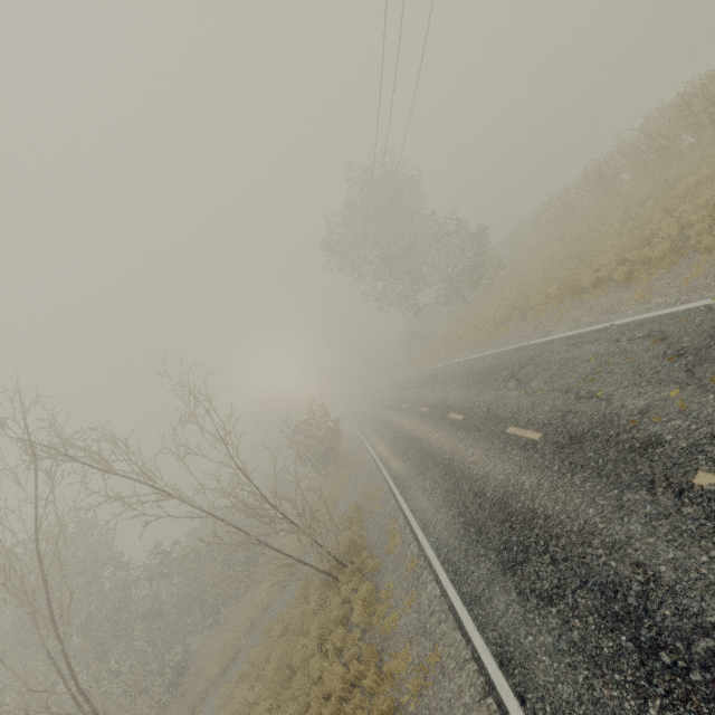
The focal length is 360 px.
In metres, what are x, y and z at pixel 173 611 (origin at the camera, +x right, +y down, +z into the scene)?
(-11.92, 16.48, 23.19)

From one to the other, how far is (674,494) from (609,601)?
5.12ft

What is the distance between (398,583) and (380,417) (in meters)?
19.8

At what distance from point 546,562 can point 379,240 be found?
24.9 meters

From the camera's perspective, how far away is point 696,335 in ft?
20.4

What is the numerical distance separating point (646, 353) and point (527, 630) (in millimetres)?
5445

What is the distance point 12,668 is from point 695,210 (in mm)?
20622

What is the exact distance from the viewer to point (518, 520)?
6613 mm

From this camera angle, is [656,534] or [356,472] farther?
[356,472]

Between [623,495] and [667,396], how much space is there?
189 cm

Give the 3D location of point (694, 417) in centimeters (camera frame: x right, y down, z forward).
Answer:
(475, 84, 504)

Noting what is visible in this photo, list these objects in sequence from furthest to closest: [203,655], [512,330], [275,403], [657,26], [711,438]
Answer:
[657,26]
[275,403]
[203,655]
[512,330]
[711,438]

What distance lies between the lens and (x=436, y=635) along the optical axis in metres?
6.68

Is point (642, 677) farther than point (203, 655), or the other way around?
point (203, 655)

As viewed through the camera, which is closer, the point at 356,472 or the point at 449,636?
the point at 449,636

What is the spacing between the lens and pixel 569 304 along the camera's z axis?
12.8 m

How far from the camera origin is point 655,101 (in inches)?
1174

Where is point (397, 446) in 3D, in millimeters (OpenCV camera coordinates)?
(1997, 4472, 18000)

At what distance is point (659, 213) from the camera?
1095 centimetres

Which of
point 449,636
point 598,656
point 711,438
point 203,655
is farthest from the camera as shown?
point 203,655

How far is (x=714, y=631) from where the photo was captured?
3309 mm

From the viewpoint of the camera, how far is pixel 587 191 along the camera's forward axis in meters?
20.5

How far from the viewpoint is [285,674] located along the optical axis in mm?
10492
